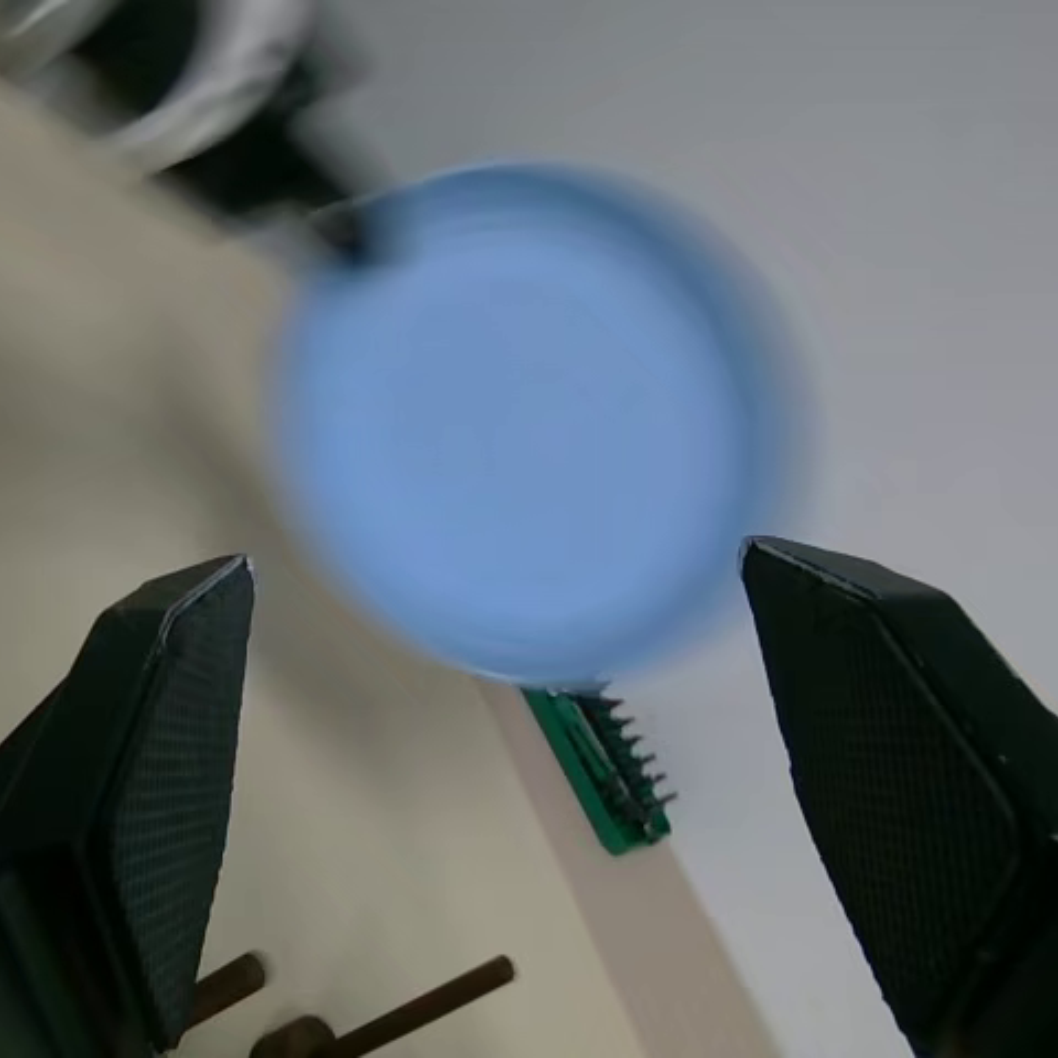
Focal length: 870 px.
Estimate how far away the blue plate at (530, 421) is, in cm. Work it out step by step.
Real size ≈ 17.6 cm
Opposite edges: (288, 329), (761, 510)
Apparent size = √((761 − 288)² + (510 − 329)²) = 506 px
Depth = focal length × real size ÷ apparent size = 870 × 17.6 ÷ 506 = 30.3 cm
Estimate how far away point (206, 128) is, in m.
0.21
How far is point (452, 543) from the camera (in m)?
0.31
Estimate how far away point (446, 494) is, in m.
0.31
